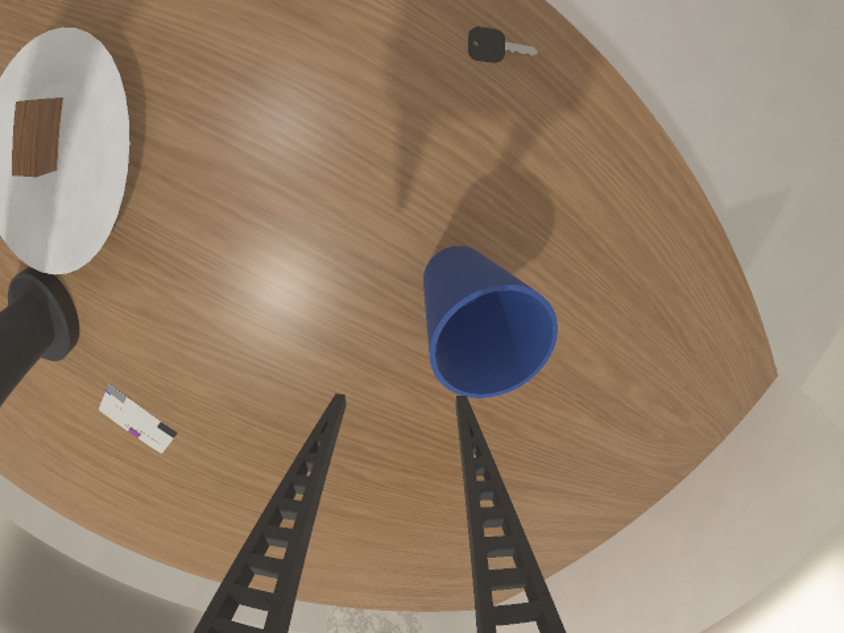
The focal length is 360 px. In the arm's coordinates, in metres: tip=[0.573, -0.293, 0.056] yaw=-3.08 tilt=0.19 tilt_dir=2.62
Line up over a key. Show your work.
Key: at (493, 45)
Going straight down, the gripper lands at: (382, 284)
Error right in the picture ≈ 0.071 m
Error up in the picture ≈ 0.162 m
Picture right, in the arm's axes = (cos(yaw), sin(yaw)) = (cos(-3.08), sin(-3.08)) = (-0.998, -0.062)
Picture up, in the arm's axes = (-sin(yaw), cos(yaw)) = (0.062, -0.998)
Move = error right × picture right + error up × picture up = 0.071 × (-0.998, -0.062) + 0.162 × (0.062, -0.998) = (-0.061, -0.166) m
Target = tip + move = (0.573, -0.293) + (-0.061, -0.166) = (0.512, -0.459) m
Length of the move = √((-0.061)² + (-0.166)²) = 0.177 m
Lined up before moving (within 0.02 m)? 0.177 ≥ 0.02, so no
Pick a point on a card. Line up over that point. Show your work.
Card: at (136, 420)
Going straight down, the gripper lands at: (382, 284)
Error right in the picture ≈ -0.264 m
Error up in the picture ≈ -0.123 m
Picture right, in the arm's axes = (cos(yaw), sin(yaw)) = (cos(-3.08), sin(-3.08)) = (-0.998, -0.062)
Picture up, in the arm's axes = (-sin(yaw), cos(yaw)) = (0.062, -0.998)
Move = error right × picture right + error up × picture up = -0.264 × (-0.998, -0.062) + (-0.123) × (0.062, -0.998) = (0.256, 0.139) m
Target = tip + move = (0.573, -0.293) + (0.256, 0.139) = (0.829, -0.154) m
Length of the move = √(0.256² + 0.139²) = 0.291 m
Lined up before moving (within 0.02 m)? 0.291 ≥ 0.02, so no
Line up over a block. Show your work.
Block: at (53, 145)
Going straight down, the gripper lands at: (382, 284)
Error right in the picture ≈ -0.239 m
Error up in the picture ≈ 0.140 m
Picture right, in the arm's axes = (cos(yaw), sin(yaw)) = (cos(-3.08), sin(-3.08)) = (-0.998, -0.062)
Picture up, in the arm's axes = (-sin(yaw), cos(yaw)) = (0.062, -0.998)
Move = error right × picture right + error up × picture up = -0.239 × (-0.998, -0.062) + 0.140 × (0.062, -0.998) = (0.247, -0.125) m
Target = tip + move = (0.573, -0.293) + (0.247, -0.125) = (0.820, -0.418) m
Length of the move = √(0.247² + (-0.125)²) = 0.277 m
Lined up before moving (within 0.02 m)? 0.277 ≥ 0.02, so no
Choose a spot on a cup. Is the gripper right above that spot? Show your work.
Cup: at (485, 326)
Going straight down, the gripper lands at: (382, 284)
Error right in the picture ≈ 0.066 m
Error up in the picture ≈ -0.020 m
Picture right, in the arm's axes = (cos(yaw), sin(yaw)) = (cos(-3.08), sin(-3.08)) = (-0.998, -0.062)
Picture up, in the arm's axes = (-sin(yaw), cos(yaw)) = (0.062, -0.998)
Move = error right × picture right + error up × picture up = 0.066 × (-0.998, -0.062) + (-0.020) × (0.062, -0.998) = (-0.067, 0.016) m
Target = tip + move = (0.573, -0.293) + (-0.067, 0.016) = (0.506, -0.277) m
Length of the move = √((-0.067)² + 0.016²) = 0.069 m
Lined up (within 0.02 m)? 0.069 ≥ 0.02, so no
